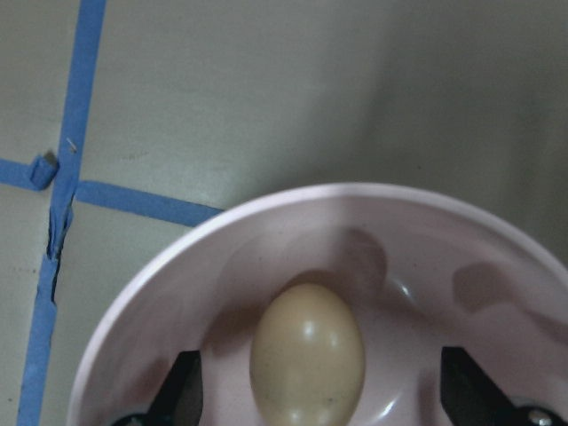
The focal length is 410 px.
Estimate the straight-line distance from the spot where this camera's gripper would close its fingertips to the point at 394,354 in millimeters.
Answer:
34

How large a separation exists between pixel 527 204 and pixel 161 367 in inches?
6.23

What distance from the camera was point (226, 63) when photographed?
16.2 centimetres

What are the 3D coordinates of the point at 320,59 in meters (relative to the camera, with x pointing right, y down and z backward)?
(0.013, -0.061, -0.162)

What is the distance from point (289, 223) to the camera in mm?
150

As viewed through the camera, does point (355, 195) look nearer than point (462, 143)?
Yes

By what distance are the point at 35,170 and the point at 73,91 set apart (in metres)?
0.036

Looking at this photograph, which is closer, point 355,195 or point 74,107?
point 355,195

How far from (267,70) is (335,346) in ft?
0.354

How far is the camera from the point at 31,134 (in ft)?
0.544

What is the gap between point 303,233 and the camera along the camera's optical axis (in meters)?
0.154

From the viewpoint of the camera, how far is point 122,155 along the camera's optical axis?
0.167m

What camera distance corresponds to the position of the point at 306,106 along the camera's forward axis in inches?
6.48

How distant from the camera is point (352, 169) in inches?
6.62

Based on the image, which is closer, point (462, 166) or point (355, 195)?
point (355, 195)

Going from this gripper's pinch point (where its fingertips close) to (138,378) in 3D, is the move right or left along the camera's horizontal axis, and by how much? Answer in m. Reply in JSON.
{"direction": "left", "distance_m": 0.061}

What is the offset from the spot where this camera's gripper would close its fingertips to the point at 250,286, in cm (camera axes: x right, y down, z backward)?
(-2.6, -2.9, -0.1)

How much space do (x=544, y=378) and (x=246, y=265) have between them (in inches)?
4.25

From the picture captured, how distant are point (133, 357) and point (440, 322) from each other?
0.114 m

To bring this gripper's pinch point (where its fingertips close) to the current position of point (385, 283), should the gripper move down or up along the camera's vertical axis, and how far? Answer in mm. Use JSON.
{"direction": "up", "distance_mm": 30}

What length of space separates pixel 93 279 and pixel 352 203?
114 mm

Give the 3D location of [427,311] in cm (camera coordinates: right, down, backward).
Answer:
(5.6, 4.0, -16.4)

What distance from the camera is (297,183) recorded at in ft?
0.555

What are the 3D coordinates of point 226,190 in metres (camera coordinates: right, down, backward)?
(-0.025, -0.009, -0.169)

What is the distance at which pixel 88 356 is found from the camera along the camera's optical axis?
117 millimetres
